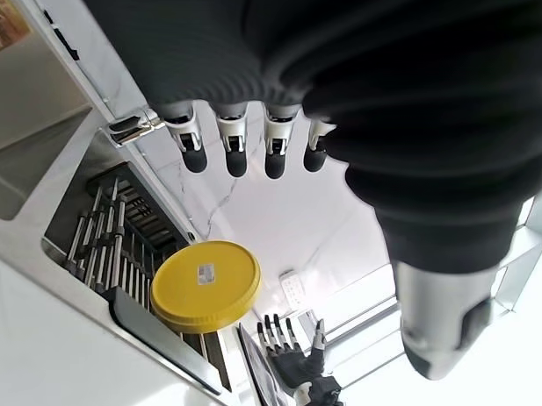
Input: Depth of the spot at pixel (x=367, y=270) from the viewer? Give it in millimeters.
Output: 1161 mm
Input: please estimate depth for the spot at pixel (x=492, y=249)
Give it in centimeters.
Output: 5.8 cm
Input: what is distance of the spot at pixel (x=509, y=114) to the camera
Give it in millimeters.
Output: 45 mm
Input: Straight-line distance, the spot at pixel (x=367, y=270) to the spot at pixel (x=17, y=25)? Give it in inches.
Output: 47.5 in
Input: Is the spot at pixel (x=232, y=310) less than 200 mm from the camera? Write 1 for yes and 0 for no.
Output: 0
